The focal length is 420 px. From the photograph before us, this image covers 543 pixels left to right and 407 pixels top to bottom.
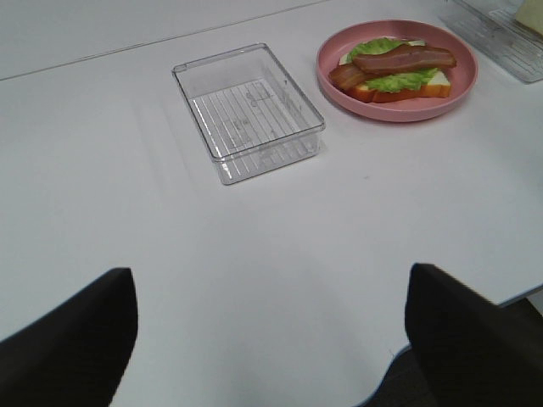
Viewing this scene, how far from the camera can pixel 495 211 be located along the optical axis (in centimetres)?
43.2

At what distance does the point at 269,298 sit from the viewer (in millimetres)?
381

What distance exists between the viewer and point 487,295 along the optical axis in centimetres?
37.4

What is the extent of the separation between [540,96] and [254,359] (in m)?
0.489

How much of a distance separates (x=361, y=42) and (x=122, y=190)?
1.331 feet

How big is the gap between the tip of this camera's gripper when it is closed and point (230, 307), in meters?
0.271

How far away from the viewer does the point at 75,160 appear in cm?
51.1

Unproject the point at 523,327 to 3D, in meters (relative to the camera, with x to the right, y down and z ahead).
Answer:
(0.051, 0.029, 0.085)

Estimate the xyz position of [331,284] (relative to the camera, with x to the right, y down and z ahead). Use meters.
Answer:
(0.057, 0.092, 0.388)

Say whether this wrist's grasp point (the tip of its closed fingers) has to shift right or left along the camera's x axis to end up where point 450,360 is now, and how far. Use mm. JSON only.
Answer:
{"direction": "right", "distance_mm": 41}

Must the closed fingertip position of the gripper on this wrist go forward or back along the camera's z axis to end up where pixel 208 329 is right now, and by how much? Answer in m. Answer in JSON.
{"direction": "forward", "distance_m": 0.245}

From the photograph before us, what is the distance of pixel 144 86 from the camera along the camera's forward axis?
604mm

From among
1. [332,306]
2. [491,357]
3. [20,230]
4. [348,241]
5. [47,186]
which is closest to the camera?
[491,357]

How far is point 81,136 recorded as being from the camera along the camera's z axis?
539 mm

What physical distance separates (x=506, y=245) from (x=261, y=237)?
23.6 centimetres

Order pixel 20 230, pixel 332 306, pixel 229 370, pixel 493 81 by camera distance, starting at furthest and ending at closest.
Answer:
pixel 493 81
pixel 20 230
pixel 332 306
pixel 229 370

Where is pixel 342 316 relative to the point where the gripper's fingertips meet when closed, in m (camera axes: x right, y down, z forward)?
(0.063, 0.083, 0.247)

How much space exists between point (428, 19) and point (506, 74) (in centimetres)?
17.0

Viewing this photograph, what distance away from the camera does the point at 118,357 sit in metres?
0.107

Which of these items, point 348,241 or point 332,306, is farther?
point 348,241

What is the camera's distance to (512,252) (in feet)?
1.317

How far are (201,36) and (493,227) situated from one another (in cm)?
51.2

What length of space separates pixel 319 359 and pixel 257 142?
266 mm

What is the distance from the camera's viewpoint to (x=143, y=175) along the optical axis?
489mm

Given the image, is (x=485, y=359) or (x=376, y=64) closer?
(x=485, y=359)

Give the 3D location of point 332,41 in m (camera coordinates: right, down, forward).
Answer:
(0.090, -0.208, 0.611)

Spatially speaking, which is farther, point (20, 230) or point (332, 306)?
point (20, 230)
